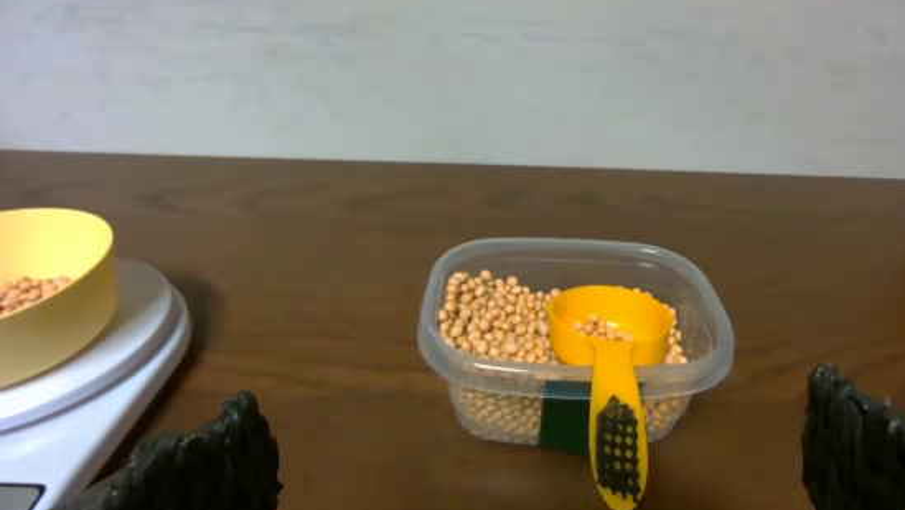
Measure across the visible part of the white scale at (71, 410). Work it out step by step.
Actual span ≈ 5.2 cm
Opposite edges: (46, 371), (122, 439)
Span in the image = √((122 - 46)² + (439 - 371)²) = 102 px
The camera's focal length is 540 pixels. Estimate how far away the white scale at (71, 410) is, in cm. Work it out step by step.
Depth = focal length × actual span / span in the image = 540 × 5.2 / 102 = 27.5 cm
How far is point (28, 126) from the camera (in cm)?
57.3
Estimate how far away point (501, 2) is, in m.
0.54
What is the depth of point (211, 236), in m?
0.46
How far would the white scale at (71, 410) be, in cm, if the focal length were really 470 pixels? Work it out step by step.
Depth = focal length × actual span / span in the image = 470 × 5.2 / 102 = 24.0 cm
